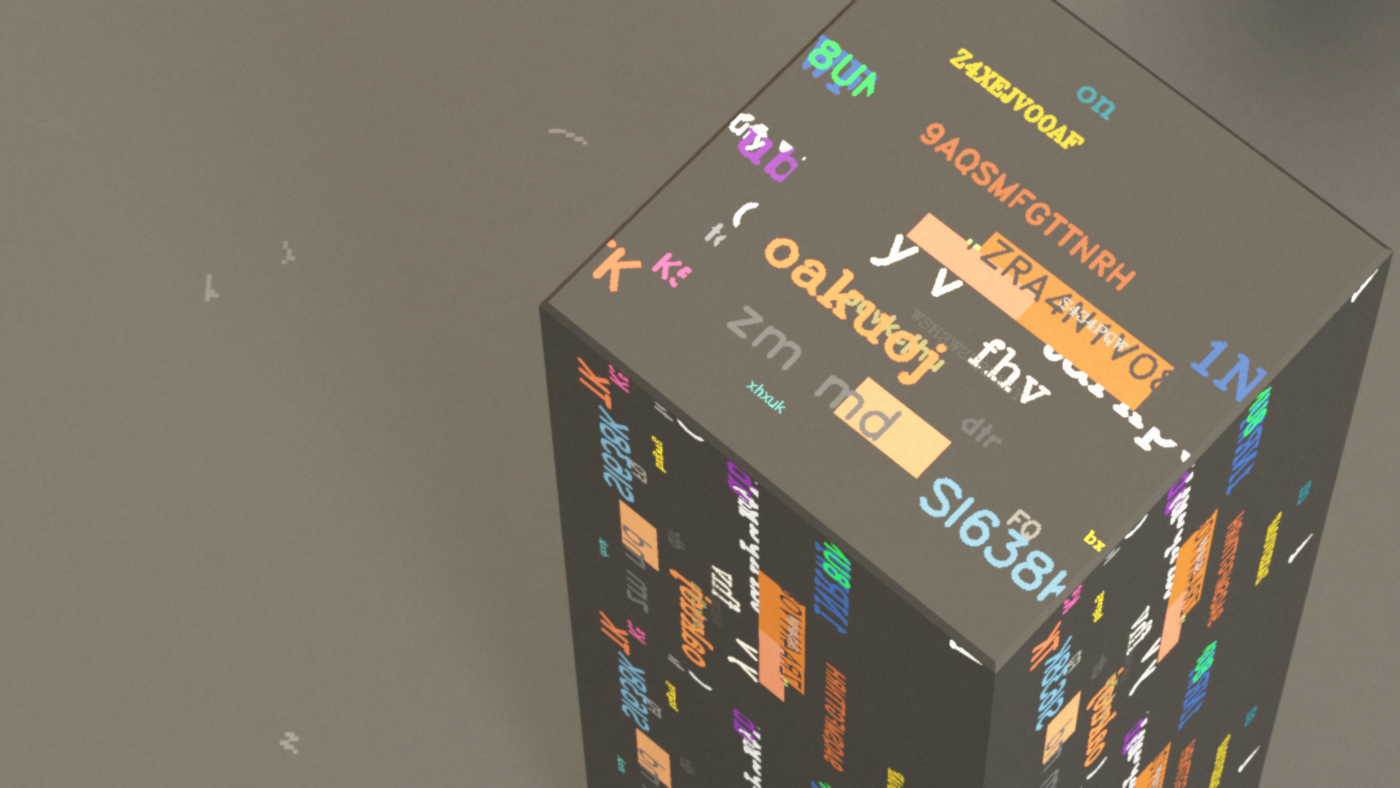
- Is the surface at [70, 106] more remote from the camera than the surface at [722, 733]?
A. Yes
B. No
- A.
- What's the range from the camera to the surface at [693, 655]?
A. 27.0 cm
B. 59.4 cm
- B.
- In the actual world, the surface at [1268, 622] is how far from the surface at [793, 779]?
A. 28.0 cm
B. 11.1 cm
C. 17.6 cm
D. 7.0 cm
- D.
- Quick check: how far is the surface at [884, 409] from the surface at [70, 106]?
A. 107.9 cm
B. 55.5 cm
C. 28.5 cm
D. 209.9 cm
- C.
